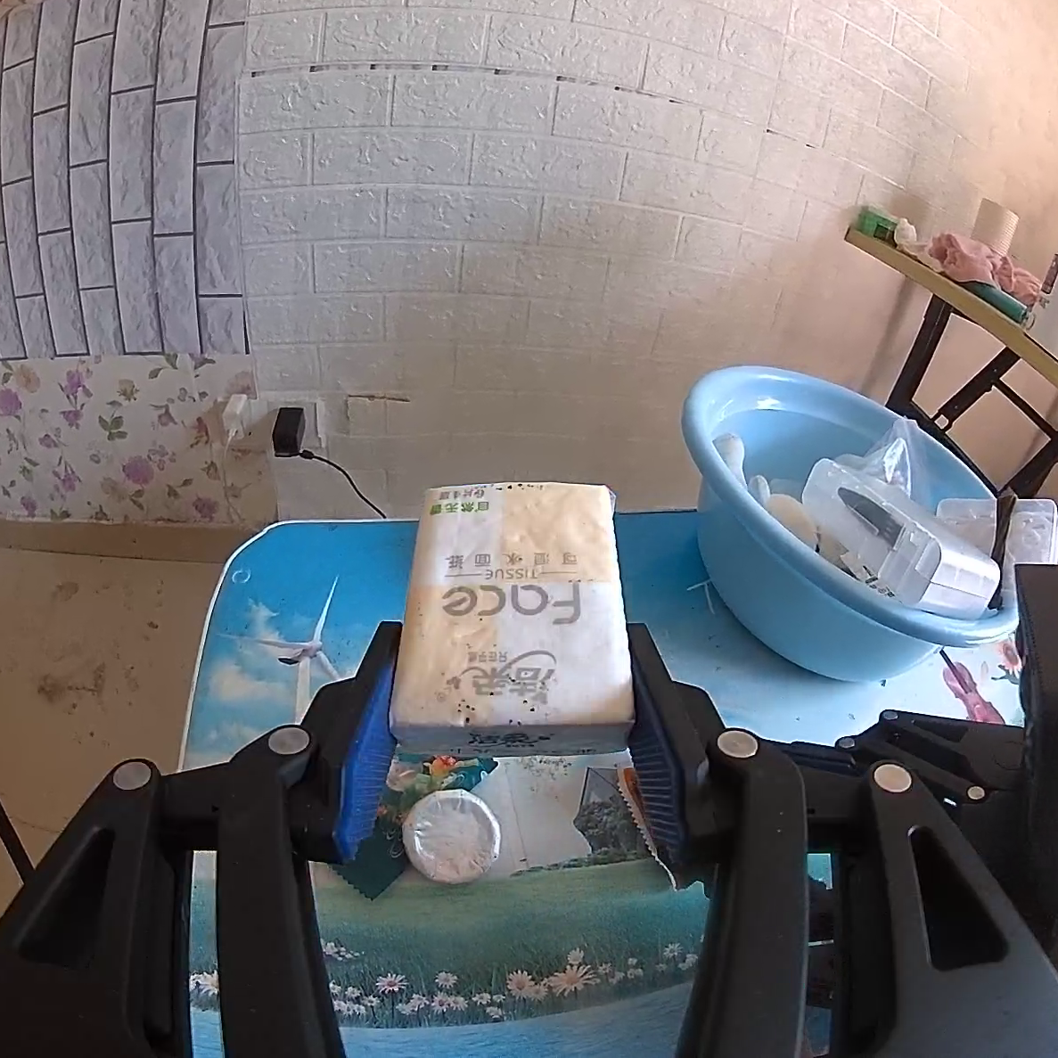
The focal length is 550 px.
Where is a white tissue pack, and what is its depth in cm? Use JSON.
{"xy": [512, 661], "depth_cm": 9.9}
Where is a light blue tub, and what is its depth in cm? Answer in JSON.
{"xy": [784, 593], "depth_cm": 23.7}
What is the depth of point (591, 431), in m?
0.866
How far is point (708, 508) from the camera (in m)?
0.295
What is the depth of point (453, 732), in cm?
9.3
